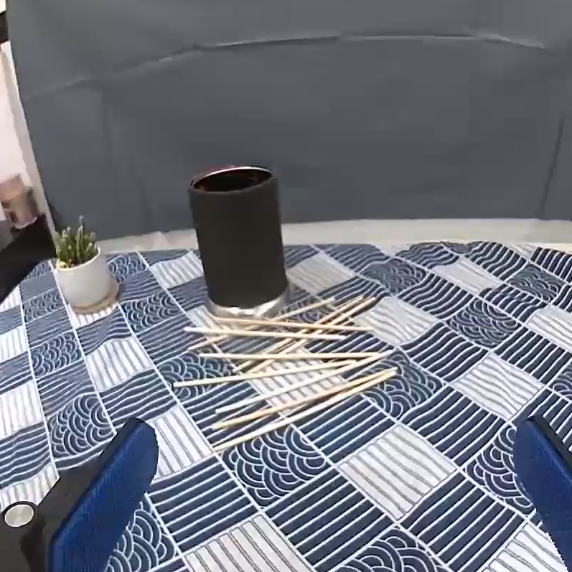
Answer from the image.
### Should someone behind the camera, looking the same way, grab the grey cloth at <408, 39> with their right or left hand to avoid reaching across their body?
[A] right [B] left
[A]

### To make the centring error on the grey cloth at <408, 39> worse, should the camera be rotated left or right?
[A] right [B] left
[B]

